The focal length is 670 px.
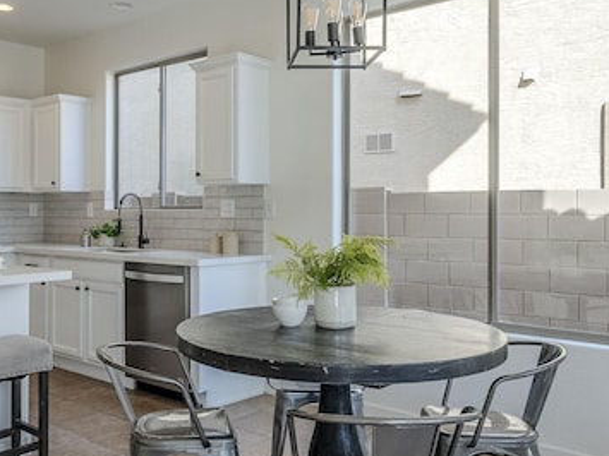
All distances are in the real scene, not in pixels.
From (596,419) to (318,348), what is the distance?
1.88 m

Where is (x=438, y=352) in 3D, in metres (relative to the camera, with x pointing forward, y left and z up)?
(2.14, -0.40, -0.38)

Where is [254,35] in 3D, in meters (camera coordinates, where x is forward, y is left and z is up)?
(4.61, 0.35, 1.34)

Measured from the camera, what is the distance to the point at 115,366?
2159mm

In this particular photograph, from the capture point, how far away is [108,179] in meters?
5.67

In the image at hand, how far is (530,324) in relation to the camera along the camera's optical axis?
369 centimetres

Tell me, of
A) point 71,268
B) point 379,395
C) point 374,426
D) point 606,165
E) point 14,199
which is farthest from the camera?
point 14,199

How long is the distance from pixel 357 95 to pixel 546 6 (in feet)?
3.80

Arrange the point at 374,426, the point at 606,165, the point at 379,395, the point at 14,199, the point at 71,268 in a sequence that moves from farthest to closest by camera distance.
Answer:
1. the point at 14,199
2. the point at 71,268
3. the point at 379,395
4. the point at 606,165
5. the point at 374,426

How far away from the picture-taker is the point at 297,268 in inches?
99.2

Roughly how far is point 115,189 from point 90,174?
309mm

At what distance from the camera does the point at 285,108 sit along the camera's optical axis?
4.47 m

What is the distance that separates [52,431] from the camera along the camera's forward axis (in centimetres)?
361

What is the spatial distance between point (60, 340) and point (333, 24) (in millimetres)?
3603

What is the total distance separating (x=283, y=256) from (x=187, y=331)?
86.4 inches

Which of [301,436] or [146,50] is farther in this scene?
[146,50]

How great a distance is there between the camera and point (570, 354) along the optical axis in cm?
346

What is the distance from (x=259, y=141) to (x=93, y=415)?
2064 mm

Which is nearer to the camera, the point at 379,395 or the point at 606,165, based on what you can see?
the point at 606,165

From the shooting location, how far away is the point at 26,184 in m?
5.77

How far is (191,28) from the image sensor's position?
5.00 m

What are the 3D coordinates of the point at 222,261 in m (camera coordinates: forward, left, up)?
(4.27, 0.53, -0.21)
